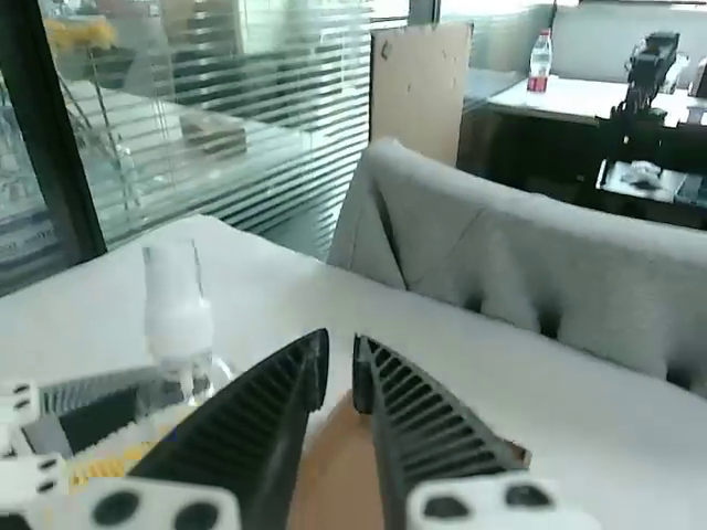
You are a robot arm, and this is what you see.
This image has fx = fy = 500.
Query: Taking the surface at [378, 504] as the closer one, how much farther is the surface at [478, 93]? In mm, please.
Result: Approx. 1111 mm.
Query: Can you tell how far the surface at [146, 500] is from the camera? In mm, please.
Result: Approx. 72 mm.
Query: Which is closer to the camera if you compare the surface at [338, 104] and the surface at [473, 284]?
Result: The surface at [473, 284].
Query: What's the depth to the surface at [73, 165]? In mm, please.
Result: Approx. 691 mm.
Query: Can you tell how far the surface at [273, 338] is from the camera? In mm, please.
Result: Approx. 558 mm.
